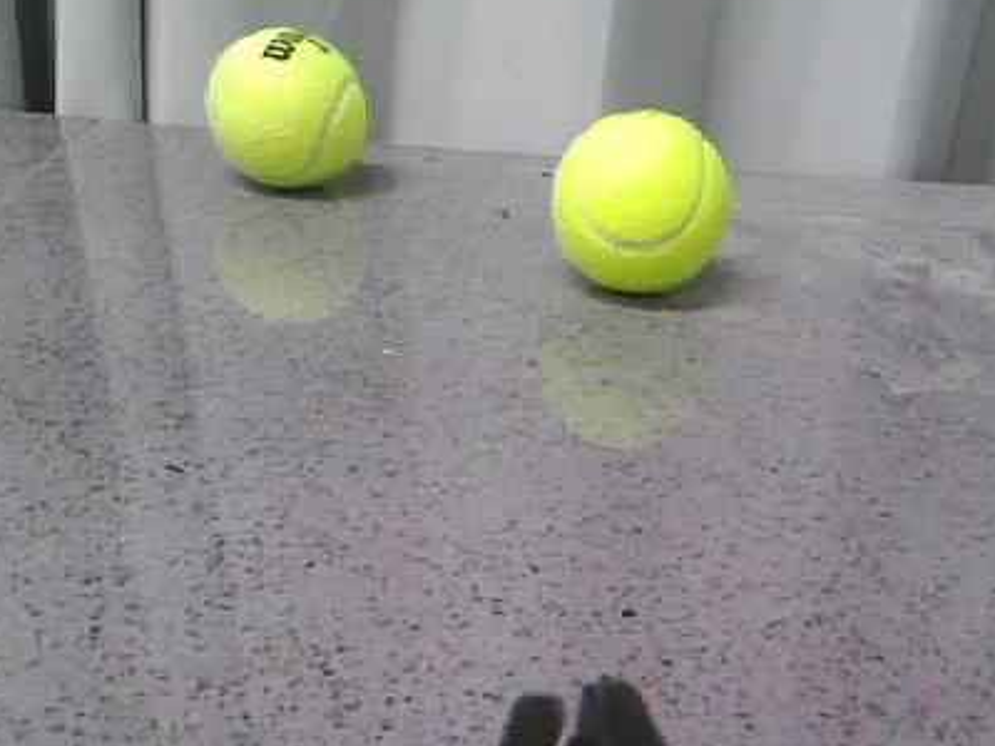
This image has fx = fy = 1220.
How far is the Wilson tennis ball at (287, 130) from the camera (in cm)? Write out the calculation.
Physical size ≈ 6.6 cm
Endpoints: (287, 28), (287, 187)
Apparent size = 187 − 28 = 159 px
Depth = focal length × physical size / apparent size = 1220 × 6.6 / 159 = 50.6 cm
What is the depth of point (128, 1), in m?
0.611
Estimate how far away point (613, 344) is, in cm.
42.3
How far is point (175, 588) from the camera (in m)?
0.271
